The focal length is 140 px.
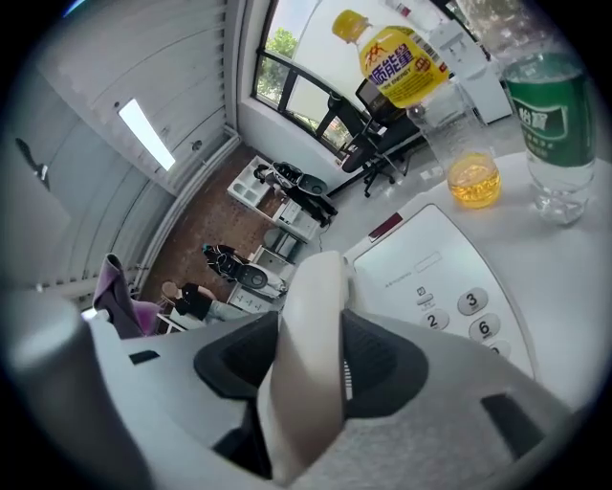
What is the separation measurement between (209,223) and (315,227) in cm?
229.2

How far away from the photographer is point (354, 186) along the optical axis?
2512 mm

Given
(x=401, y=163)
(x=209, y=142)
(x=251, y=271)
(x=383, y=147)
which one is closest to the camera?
(x=383, y=147)

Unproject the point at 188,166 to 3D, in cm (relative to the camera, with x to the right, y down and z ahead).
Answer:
(-248.9, -159.8, 232.0)

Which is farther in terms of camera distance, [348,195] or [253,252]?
[253,252]

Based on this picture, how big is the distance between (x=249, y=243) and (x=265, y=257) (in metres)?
0.50

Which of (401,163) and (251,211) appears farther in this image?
(251,211)

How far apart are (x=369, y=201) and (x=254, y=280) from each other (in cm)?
199.8

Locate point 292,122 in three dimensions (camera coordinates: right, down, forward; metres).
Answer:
(-0.281, -2.280, 2.292)

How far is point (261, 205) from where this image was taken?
319.4 cm

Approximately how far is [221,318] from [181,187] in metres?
2.90

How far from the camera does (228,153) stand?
285.2 centimetres

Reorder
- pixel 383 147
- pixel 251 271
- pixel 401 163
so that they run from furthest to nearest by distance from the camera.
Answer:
1. pixel 251 271
2. pixel 401 163
3. pixel 383 147

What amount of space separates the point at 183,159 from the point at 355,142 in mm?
3045

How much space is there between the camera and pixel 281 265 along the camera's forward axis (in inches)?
121.48

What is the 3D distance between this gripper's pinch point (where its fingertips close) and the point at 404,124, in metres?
1.58

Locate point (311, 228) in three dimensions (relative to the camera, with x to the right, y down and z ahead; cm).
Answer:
(9.0, -26.9, 285.0)

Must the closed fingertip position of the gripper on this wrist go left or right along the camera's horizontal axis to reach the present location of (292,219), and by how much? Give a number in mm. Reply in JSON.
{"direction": "left", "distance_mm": 250}

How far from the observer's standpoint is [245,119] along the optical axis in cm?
235.0

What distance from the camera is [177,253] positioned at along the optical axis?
2500 mm

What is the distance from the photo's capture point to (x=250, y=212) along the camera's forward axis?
3097mm

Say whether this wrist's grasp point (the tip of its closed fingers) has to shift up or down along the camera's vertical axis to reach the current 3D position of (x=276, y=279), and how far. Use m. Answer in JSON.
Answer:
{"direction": "down", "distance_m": 0.624}

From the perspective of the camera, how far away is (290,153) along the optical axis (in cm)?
280.5

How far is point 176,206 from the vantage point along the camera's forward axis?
2186 millimetres

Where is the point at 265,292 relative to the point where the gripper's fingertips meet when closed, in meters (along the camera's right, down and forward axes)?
(-0.717, 0.835, 2.277)

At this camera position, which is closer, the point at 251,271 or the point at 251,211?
the point at 251,271

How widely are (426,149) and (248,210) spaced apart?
3310mm
